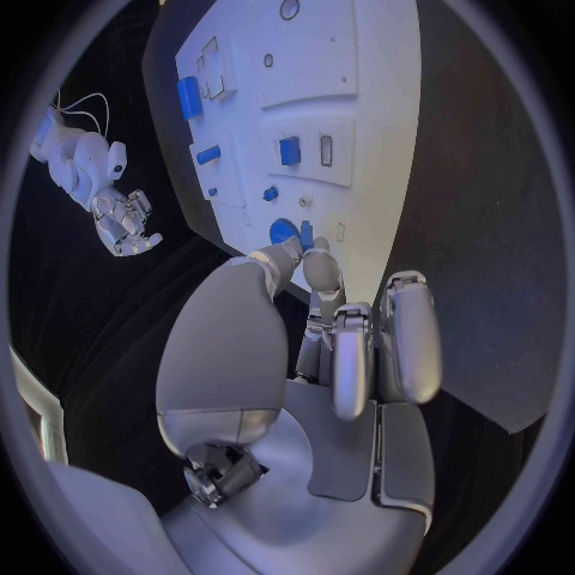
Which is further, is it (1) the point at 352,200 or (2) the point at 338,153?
(1) the point at 352,200

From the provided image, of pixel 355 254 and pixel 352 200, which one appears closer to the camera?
pixel 352 200

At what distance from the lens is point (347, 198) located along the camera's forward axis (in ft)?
0.505

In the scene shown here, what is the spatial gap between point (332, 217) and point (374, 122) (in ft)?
0.311

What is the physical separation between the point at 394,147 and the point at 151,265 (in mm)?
1154

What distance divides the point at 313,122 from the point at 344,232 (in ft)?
0.331

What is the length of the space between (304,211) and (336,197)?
4.9cm

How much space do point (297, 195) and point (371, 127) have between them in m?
0.109

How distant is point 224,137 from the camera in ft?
0.630

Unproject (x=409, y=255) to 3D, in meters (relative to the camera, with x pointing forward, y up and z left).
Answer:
(0.145, 0.028, -0.126)

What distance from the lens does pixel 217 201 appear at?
293mm

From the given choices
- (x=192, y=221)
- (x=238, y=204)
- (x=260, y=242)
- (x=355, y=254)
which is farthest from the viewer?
(x=192, y=221)

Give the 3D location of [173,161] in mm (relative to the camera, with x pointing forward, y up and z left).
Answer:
(364, 304, 344)

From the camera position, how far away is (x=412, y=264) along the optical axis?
0.146 m

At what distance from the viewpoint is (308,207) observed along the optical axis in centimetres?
19.3

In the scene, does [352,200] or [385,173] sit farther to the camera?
[352,200]

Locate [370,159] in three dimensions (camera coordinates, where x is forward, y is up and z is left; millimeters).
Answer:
(118, 91, -72)

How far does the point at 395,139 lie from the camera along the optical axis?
0.311 ft

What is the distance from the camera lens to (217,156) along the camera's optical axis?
211 mm

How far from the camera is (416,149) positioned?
0.298ft

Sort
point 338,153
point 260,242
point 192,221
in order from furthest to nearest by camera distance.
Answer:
point 192,221 → point 260,242 → point 338,153

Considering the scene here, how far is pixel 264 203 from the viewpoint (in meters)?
0.237

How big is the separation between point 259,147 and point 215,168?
0.114 m
